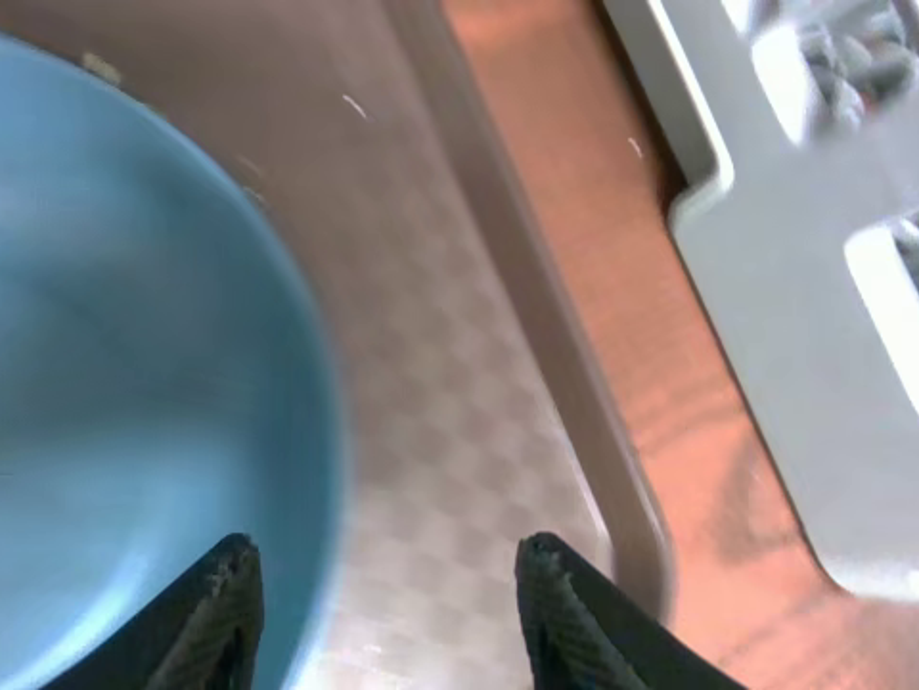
1. If the light-blue bowl located at (56, 403) gets towed away from the middle of the image, which side goes first, left or right?
Left
2. For someone being photographed and looking back at this camera, is the brown serving tray located at (314, 87) on their left or right?
Right
